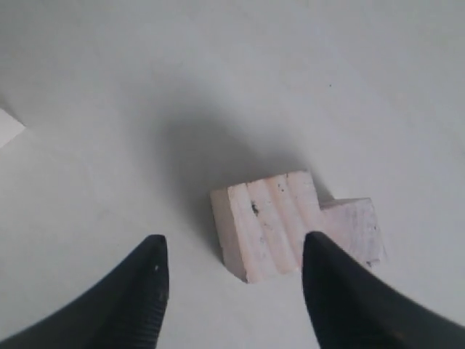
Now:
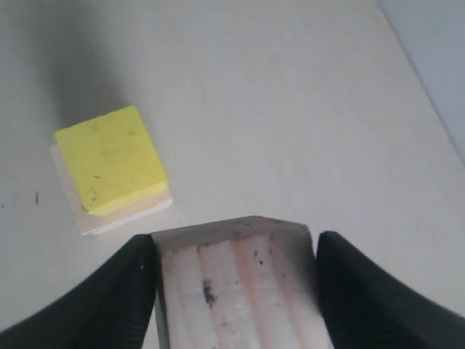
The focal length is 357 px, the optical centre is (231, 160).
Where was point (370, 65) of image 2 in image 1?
out of view
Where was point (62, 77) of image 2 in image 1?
out of view
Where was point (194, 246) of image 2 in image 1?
moved
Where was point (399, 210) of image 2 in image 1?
[388, 26]
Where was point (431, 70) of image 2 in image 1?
out of view
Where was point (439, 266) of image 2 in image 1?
[461, 87]
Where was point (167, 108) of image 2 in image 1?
out of view
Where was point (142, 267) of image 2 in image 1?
on the gripper
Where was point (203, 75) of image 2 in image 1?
out of view
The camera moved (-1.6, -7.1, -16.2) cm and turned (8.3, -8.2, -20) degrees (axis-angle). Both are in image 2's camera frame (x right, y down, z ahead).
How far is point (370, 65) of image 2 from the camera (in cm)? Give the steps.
Same point in image 1: out of view, so can't triangulate
Depth ≈ 47.6 cm
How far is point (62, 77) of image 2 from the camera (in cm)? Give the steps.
Same point in image 1: out of view, so can't triangulate
Depth ≈ 40.1 cm
